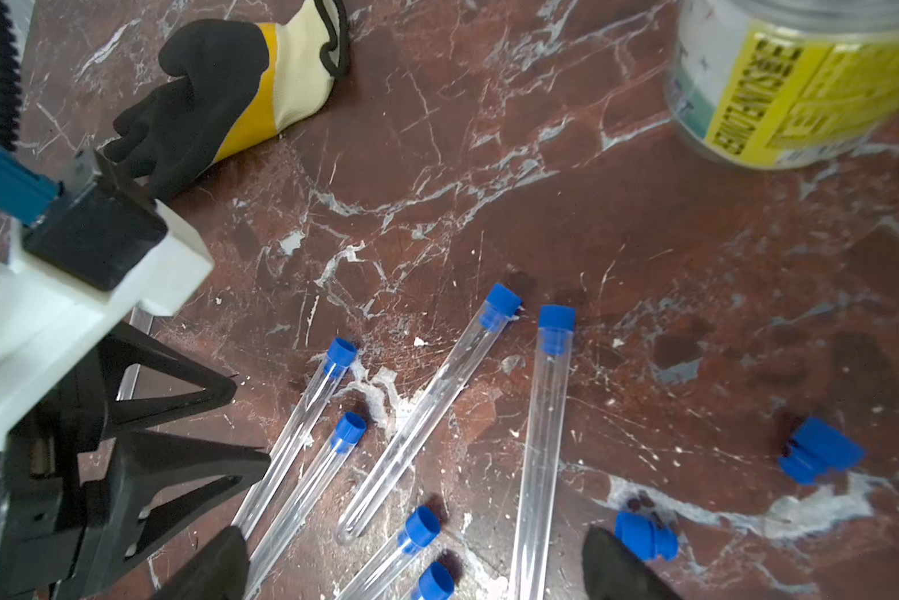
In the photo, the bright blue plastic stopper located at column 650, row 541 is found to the right of the gripper.
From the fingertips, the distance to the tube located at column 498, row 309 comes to 117 mm.
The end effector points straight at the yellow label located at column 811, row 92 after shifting 121 mm right and 94 mm up.
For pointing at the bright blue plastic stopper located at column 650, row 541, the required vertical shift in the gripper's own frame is down.
